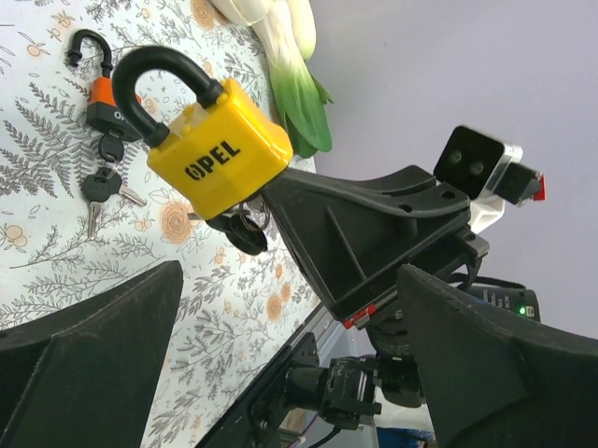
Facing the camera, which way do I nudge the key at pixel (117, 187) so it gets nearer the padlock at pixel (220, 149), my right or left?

left

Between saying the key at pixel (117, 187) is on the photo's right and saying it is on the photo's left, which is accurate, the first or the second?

the second

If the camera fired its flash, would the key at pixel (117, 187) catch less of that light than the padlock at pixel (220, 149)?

yes

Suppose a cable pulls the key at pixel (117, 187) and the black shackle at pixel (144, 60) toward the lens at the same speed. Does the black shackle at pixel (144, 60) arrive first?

yes

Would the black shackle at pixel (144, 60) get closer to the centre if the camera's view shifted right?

no

